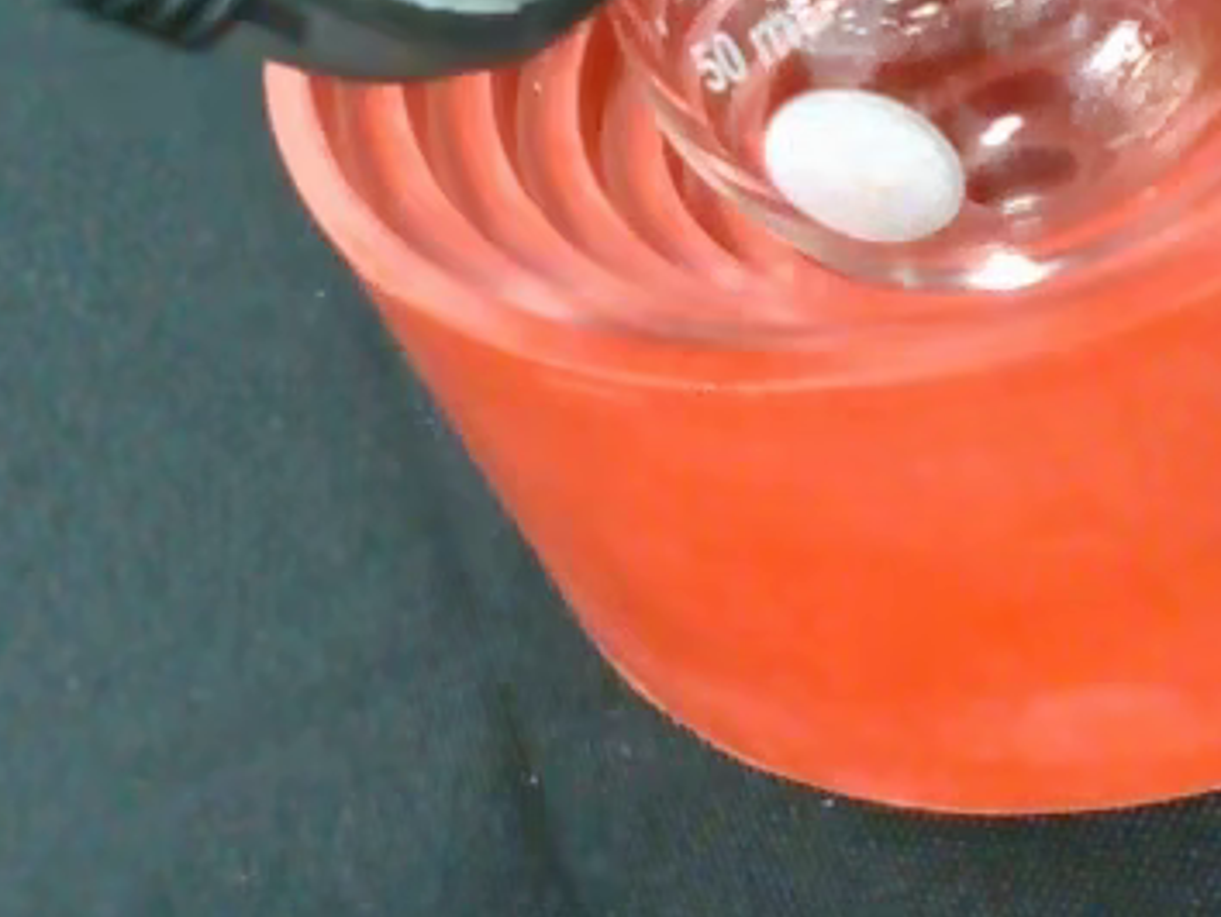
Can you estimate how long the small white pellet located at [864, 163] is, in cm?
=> 1.4
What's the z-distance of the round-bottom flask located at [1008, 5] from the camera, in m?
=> 0.140
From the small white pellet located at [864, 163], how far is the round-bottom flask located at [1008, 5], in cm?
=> 1.4
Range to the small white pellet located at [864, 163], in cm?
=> 14.0
